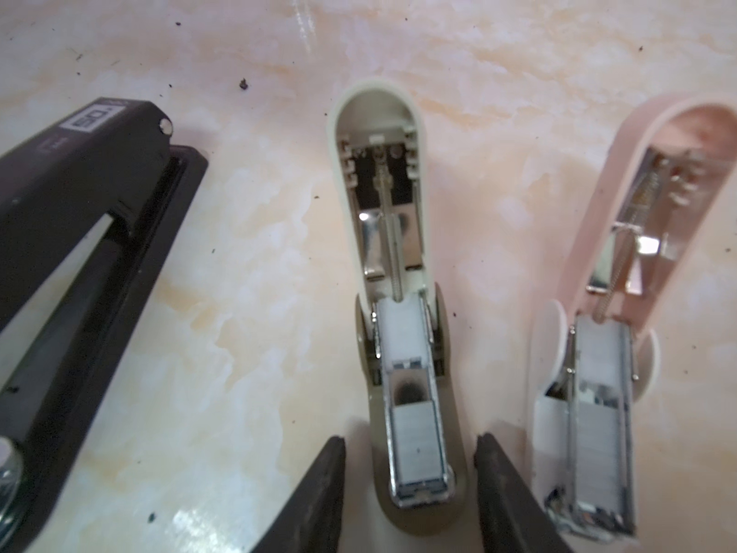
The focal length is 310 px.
How should the gripper move sideways to line up with the black stapler at x=64, y=250: to the left or to the right?

left

Where the black stapler at x=64, y=250 is the reference, is the beige stapler at x=400, y=307 right or left of it in the photo?

right

If the robot moves its gripper to the right, does the gripper move away from the pink stapler at x=640, y=268?

no

